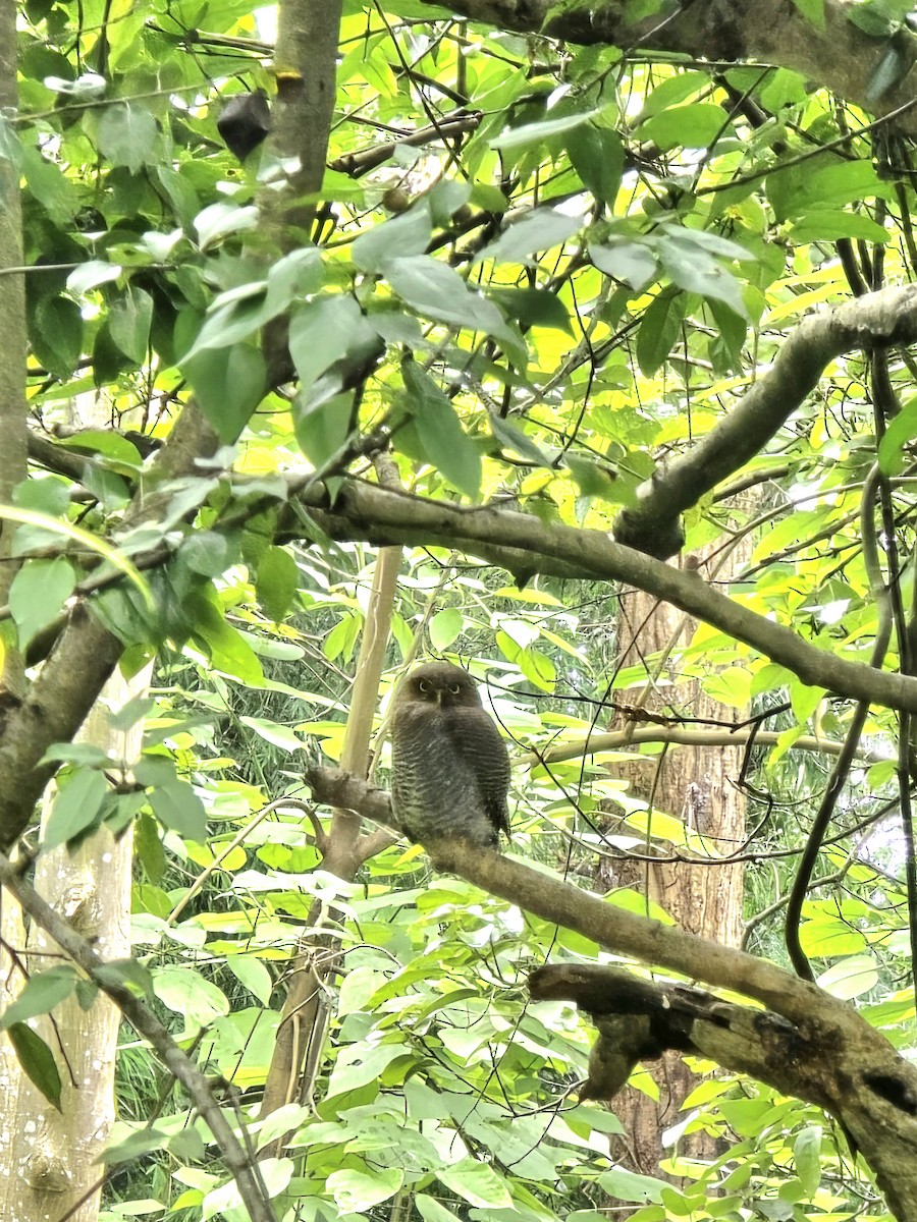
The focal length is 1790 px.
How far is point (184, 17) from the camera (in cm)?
195.8
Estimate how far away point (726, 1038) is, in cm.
193.6
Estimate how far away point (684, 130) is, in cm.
168.8
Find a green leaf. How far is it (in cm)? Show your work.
Location: (441, 432)
Edge pixels: (405, 362), (476, 497)
Span in pixels = sqrt((476 - 405)^2 + (497 - 362)^2) = 153 px
True span: about 12.0 cm
Depth = focal length * true span / span in pixels = 1790 * 12.0 / 153 = 140.4 cm
